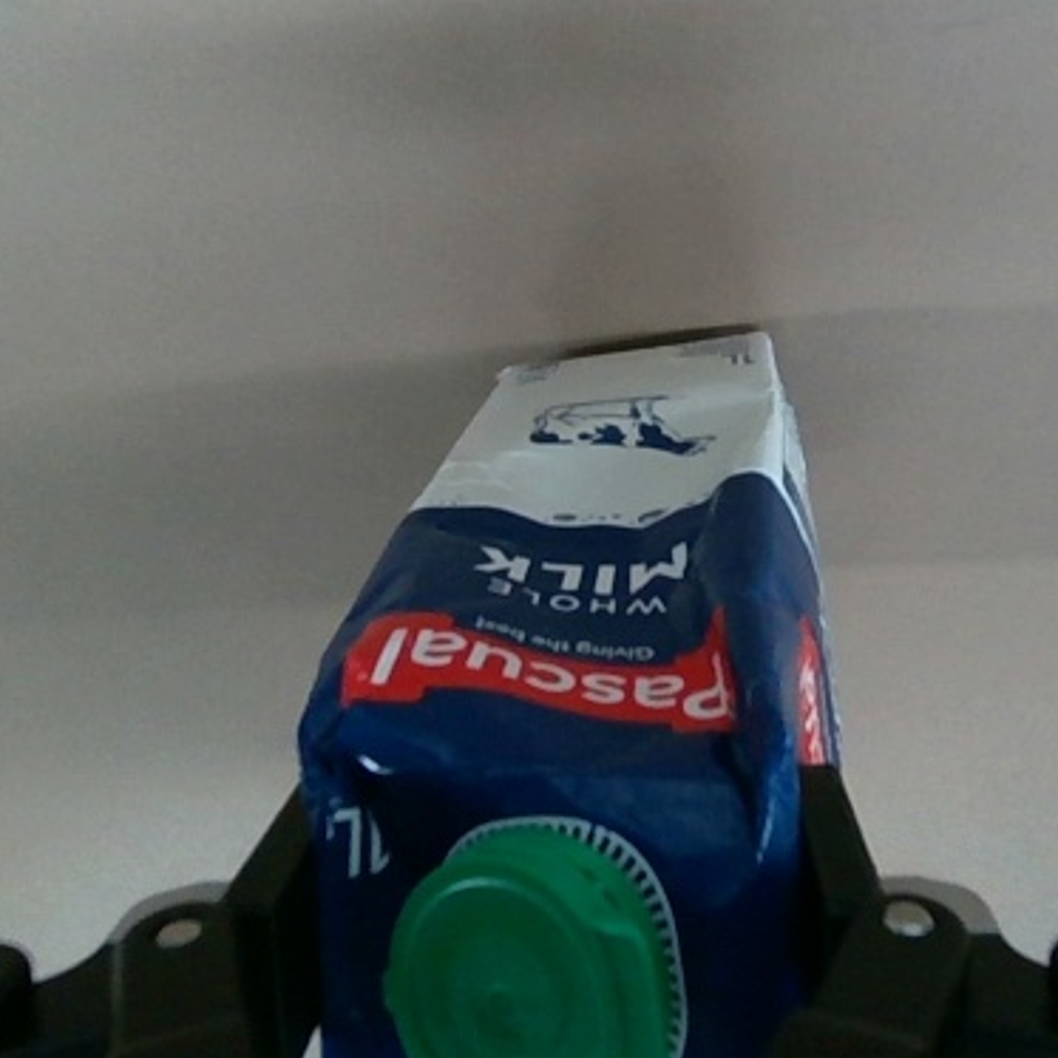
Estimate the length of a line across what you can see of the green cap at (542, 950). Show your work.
Physical span ≈ 2.9 cm
Edges: (390, 950), (667, 950)
Apparent span = 667 − 390 = 277 px
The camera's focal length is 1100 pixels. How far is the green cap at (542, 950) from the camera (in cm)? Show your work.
Depth = focal length × physical span ÷ apparent span = 1100 × 2.9 ÷ 277 = 11.5 cm
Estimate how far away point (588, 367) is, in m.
0.286
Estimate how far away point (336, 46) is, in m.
0.276
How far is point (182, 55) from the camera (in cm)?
28.1
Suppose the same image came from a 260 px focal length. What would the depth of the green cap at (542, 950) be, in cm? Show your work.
Depth = focal length × physical span ÷ apparent span = 260 × 2.9 ÷ 277 = 2.7 cm
